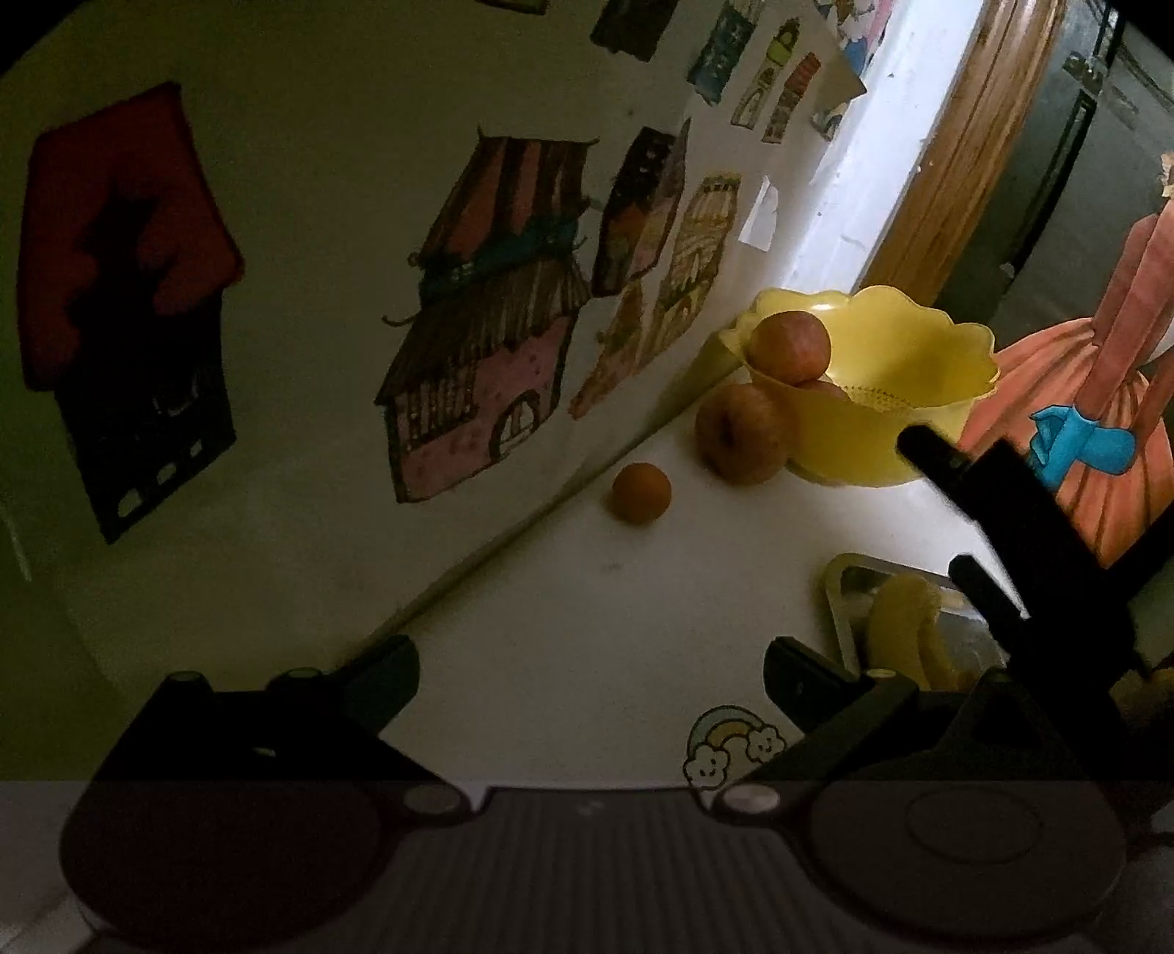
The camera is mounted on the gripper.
The distance from the camera to the metal tray near (843, 595) comes out to 12 inches.
Of the small orange fruit near (640, 492) and the white table near (587, 624), the one sitting further away is the small orange fruit.
